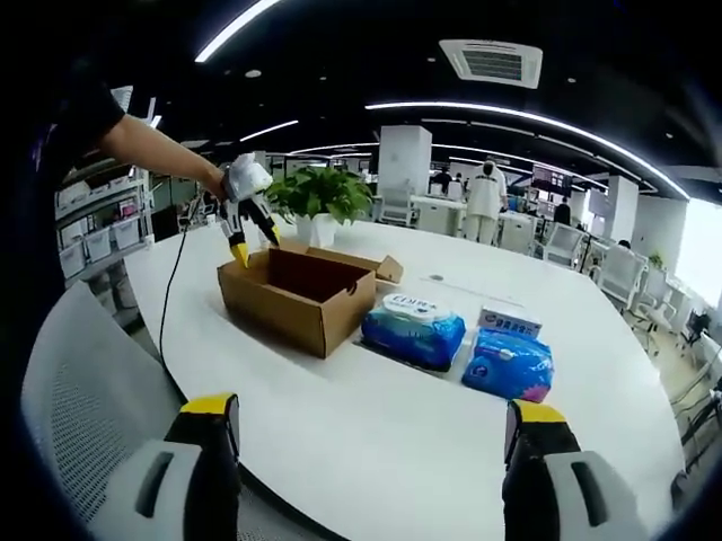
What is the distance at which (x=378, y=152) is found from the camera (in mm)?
5256

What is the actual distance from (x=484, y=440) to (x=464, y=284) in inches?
17.95

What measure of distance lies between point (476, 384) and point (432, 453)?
12.5cm

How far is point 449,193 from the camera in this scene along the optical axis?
16.788ft

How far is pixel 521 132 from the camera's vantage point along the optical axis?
359.6 centimetres

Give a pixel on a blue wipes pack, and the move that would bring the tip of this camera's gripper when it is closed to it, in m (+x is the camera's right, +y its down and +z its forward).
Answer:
(414, 327), offset (0.047, -0.003, 0.204)

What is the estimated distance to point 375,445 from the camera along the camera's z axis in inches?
8.55

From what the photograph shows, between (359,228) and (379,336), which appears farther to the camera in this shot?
(359,228)

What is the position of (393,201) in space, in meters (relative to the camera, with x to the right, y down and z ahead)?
(0.303, -1.371, 3.464)

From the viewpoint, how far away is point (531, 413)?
76 millimetres

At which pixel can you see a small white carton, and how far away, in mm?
[510,321], 355 mm

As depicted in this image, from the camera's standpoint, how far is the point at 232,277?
38.7 centimetres

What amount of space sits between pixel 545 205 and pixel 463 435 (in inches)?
141.82

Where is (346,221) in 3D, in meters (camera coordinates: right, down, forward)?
(-0.154, -0.403, 1.341)

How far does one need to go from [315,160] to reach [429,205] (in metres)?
3.84

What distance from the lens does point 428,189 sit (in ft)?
17.75

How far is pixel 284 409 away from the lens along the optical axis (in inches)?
9.82

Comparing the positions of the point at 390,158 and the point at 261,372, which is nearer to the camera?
the point at 261,372

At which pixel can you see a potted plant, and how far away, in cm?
[322,194], 72.9 cm

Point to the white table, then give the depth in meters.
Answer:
(395,451), 0.211 meters

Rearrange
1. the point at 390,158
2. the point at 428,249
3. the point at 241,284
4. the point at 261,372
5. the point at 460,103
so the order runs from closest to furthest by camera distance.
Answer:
the point at 261,372 < the point at 241,284 < the point at 428,249 < the point at 460,103 < the point at 390,158
